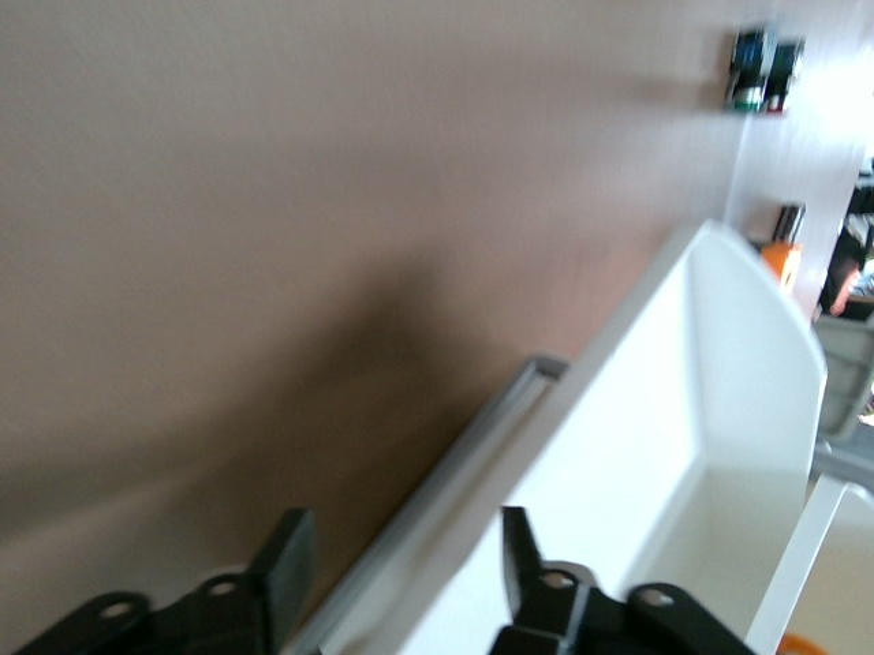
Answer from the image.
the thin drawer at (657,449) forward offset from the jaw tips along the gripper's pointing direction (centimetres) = 17
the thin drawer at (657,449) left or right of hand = right
